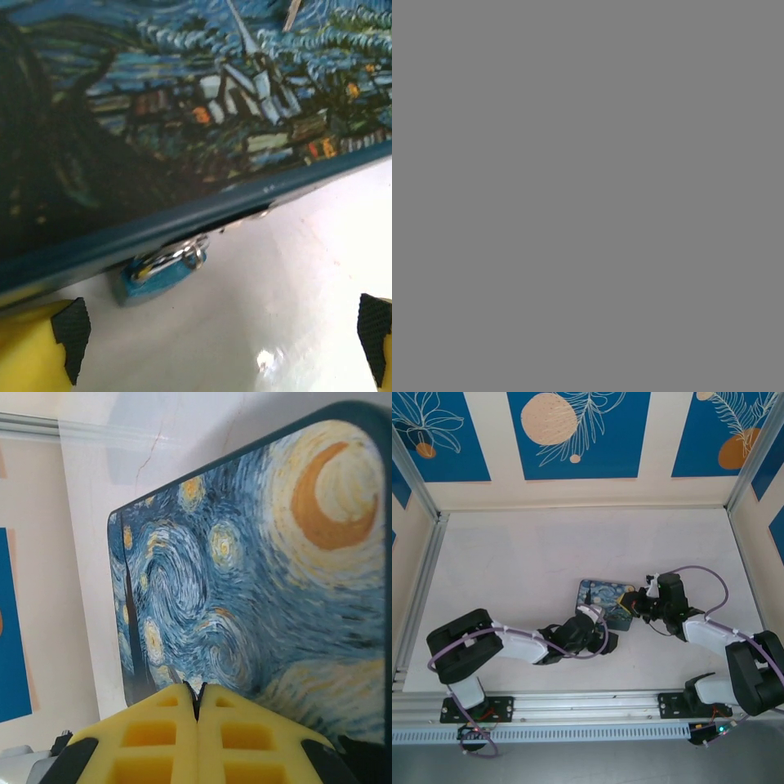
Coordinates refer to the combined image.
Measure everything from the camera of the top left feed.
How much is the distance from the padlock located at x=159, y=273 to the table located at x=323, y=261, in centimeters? 7.8 cm
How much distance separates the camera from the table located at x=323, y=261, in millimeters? 140 mm
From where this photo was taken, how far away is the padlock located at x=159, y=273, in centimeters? 10.3 cm
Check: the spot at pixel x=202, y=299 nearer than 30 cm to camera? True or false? True
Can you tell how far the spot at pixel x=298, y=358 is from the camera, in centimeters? 12.2 cm
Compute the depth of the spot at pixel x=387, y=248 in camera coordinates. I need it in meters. 0.157 m
